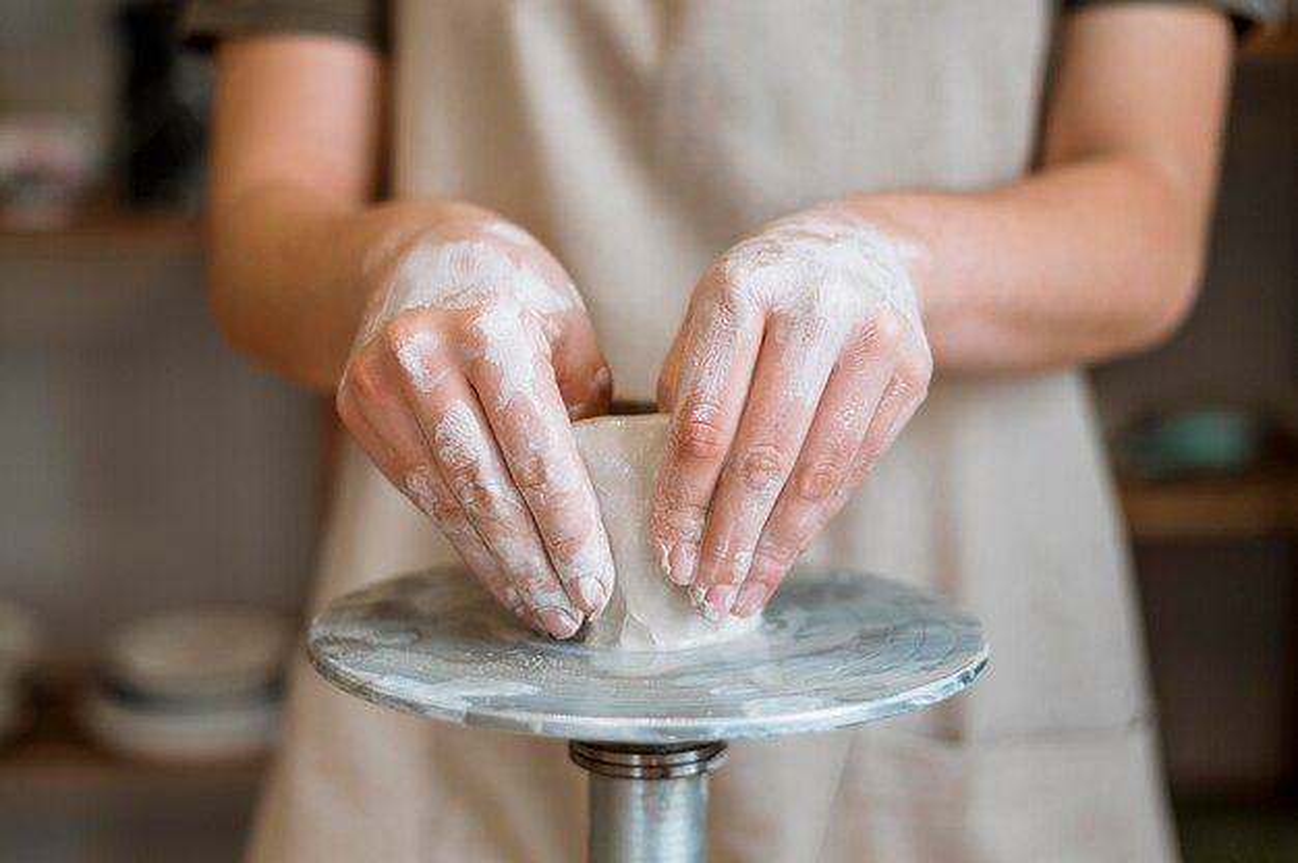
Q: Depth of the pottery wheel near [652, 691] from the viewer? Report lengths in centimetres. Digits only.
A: 91.6
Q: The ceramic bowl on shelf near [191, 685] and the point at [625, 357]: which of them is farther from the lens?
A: ceramic bowl on shelf near [191, 685]
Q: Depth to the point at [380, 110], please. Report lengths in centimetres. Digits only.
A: 133.0
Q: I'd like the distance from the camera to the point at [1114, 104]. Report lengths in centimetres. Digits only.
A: 124.1
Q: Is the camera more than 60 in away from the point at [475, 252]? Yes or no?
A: no
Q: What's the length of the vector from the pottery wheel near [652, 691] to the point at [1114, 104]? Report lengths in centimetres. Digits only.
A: 46.0
